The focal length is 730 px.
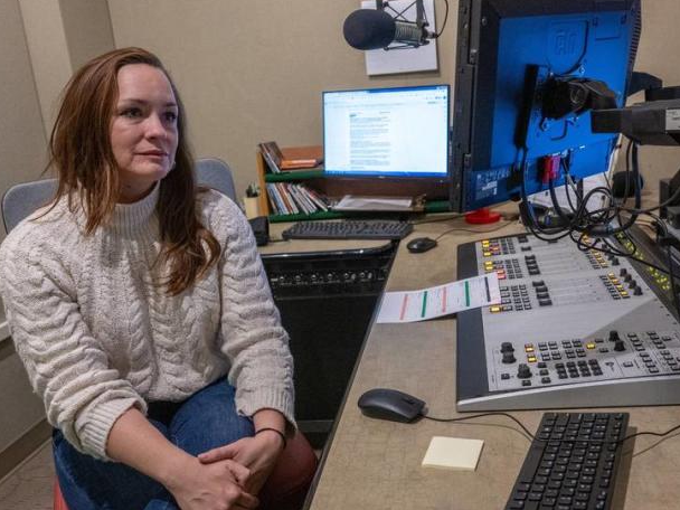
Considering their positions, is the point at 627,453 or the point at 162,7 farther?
the point at 162,7

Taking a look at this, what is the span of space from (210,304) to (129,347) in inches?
6.8

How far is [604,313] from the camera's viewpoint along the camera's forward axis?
1291mm

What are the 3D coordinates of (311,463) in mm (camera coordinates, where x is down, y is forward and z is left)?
(410, 1435, 55)

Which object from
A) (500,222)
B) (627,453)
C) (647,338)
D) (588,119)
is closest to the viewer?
(627,453)

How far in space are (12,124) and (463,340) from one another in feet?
6.78

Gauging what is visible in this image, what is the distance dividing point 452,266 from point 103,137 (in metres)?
0.88

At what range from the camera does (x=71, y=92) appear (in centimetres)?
143

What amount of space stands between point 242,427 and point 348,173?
143 cm

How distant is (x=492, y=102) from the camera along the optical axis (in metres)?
1.20

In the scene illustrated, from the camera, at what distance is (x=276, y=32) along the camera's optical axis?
113 inches

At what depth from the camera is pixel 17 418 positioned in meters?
2.69

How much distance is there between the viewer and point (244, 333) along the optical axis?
1.48 m

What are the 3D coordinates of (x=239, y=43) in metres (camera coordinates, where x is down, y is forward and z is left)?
(-0.84, 2.92, 0.39)

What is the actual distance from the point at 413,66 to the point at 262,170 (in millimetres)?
702

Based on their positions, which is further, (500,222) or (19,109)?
(19,109)

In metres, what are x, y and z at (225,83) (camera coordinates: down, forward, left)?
(-0.69, 2.98, 0.46)

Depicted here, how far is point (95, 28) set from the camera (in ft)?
9.65

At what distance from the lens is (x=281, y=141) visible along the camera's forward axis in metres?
2.99

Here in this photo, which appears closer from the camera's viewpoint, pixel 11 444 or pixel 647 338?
pixel 647 338

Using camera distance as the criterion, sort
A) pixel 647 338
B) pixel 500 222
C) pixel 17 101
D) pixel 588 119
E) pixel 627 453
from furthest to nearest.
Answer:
pixel 17 101 → pixel 500 222 → pixel 588 119 → pixel 647 338 → pixel 627 453

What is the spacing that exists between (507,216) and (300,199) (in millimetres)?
780

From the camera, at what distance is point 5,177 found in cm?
267
